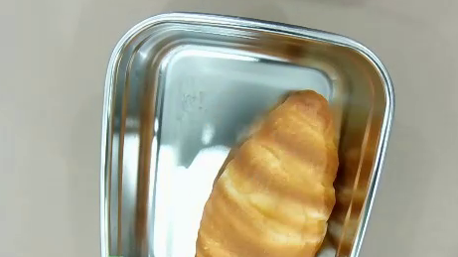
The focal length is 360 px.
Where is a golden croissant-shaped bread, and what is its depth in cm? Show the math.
Pixel: (271, 200)
Endpoints: (213, 187), (325, 221)
Apparent span = √((325 - 213)² + (221 - 187)²) = 117 px
Actual span ≈ 6.2 cm
Distance = focal length × actual span / apparent span = 360 × 6.2 / 117 = 19.1 cm
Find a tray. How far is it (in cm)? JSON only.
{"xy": [192, 77], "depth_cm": 19.9}
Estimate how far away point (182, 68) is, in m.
0.198
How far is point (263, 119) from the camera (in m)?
0.206
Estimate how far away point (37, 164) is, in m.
0.220
